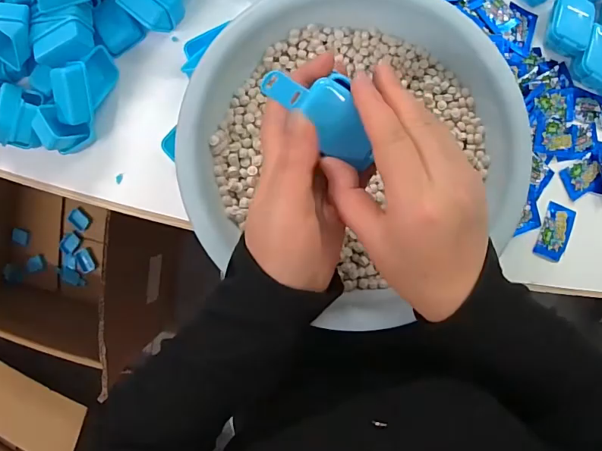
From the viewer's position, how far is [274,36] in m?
0.353

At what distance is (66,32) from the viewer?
1.148 feet

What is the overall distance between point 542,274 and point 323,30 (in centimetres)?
31.1

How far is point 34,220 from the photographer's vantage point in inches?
43.73

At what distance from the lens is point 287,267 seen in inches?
10.25

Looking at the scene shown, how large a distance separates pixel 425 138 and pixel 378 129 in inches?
1.04

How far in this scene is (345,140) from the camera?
10.45 inches

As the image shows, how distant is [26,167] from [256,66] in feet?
0.852

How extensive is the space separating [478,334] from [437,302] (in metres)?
0.083

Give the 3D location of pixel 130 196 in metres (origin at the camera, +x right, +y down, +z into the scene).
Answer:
(-0.159, -0.024, 0.417)

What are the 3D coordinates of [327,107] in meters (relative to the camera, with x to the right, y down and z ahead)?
(0.015, -0.066, 0.256)

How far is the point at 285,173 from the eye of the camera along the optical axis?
0.246 metres

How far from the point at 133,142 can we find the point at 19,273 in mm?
929

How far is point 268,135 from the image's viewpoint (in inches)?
10.51

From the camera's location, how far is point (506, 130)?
0.332m

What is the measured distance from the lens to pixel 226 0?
16.45 inches

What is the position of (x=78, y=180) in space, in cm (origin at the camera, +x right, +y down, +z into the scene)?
(-21.6, -3.8, 41.8)
